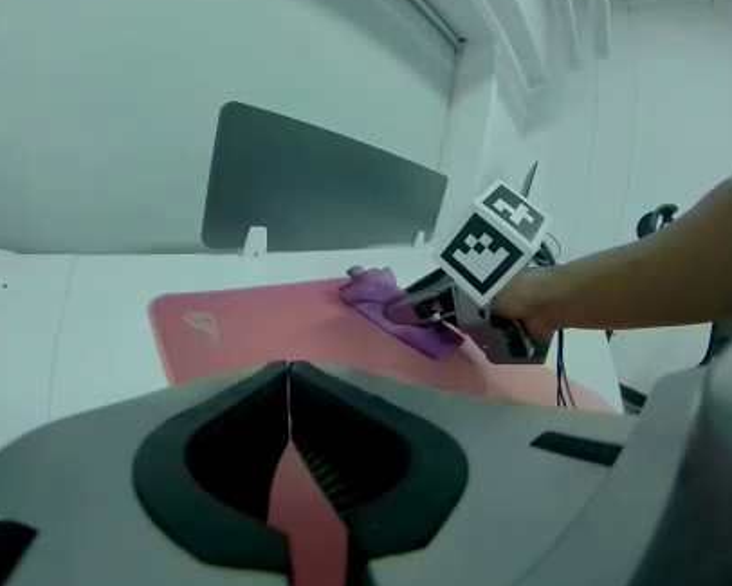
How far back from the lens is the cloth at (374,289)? 356 mm
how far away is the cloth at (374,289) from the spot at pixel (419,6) 1247 mm
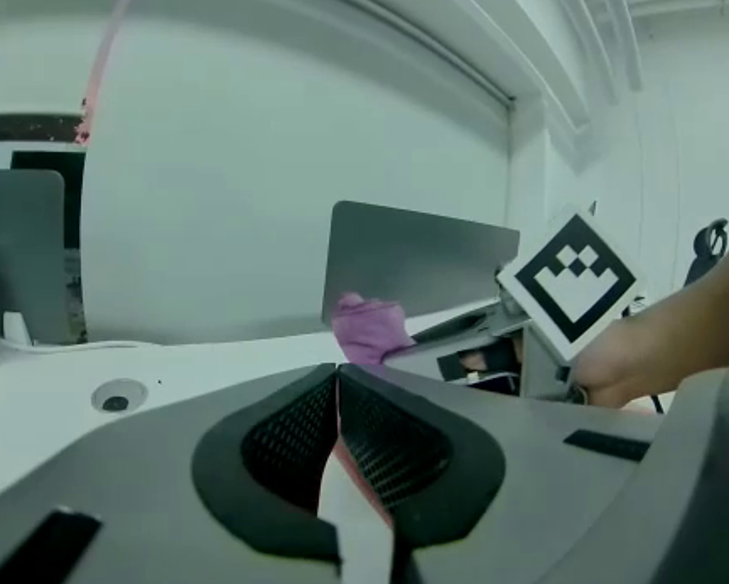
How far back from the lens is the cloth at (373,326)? 225 mm
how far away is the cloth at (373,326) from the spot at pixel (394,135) 762 mm
